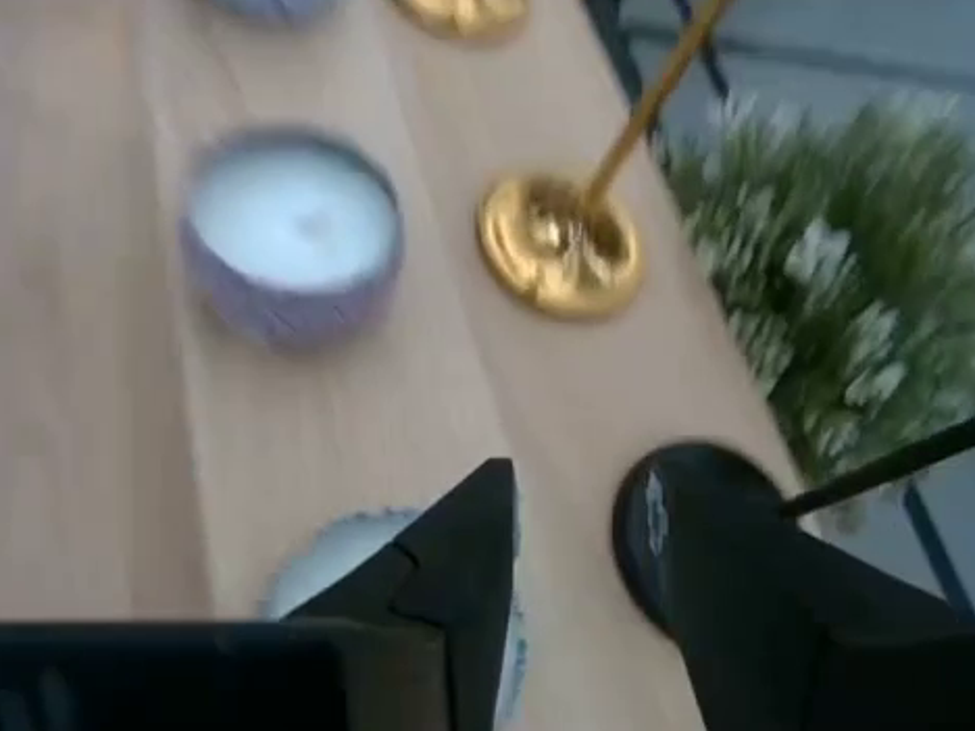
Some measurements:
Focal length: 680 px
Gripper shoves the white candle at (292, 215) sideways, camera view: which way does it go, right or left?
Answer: Left
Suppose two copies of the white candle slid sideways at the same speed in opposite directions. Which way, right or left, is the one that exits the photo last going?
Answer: Right
